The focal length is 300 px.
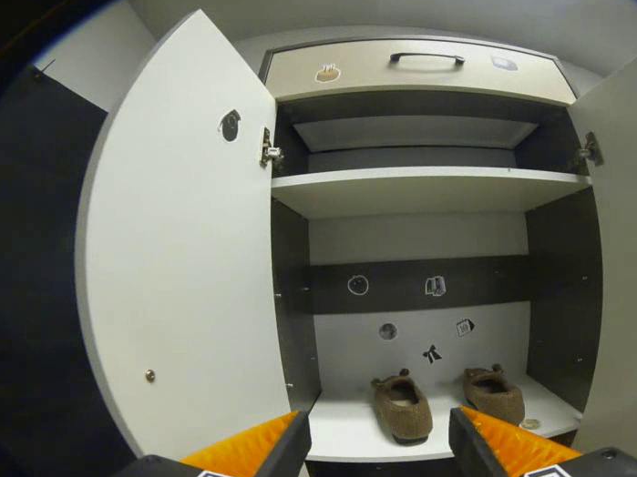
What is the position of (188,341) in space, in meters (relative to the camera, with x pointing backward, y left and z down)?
(-0.190, 0.101, 0.081)

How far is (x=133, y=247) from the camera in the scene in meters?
0.15

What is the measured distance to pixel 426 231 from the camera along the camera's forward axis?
0.61 meters

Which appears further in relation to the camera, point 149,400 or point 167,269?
point 167,269

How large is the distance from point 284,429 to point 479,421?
0.312ft

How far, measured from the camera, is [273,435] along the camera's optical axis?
0.341 ft

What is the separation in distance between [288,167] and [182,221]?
0.32 m

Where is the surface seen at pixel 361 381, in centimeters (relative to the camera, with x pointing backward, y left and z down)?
(-58.0, -8.6, 36.7)

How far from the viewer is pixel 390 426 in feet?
1.18

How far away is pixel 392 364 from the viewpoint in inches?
22.59

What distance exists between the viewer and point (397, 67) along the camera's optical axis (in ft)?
1.22

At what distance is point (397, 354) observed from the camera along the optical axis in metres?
0.57

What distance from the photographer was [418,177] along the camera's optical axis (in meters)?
0.39

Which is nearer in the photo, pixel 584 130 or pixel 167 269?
pixel 167 269

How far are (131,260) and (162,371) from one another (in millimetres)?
82

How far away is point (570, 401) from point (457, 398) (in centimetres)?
24.1

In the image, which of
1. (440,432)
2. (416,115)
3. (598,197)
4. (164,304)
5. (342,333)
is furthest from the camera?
(342,333)

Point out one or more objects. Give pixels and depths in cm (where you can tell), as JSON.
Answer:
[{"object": "white-and-dark-grey shoe cabinet", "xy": [422, 187], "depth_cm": 43.1}, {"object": "dark handle", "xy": [426, 55]}]
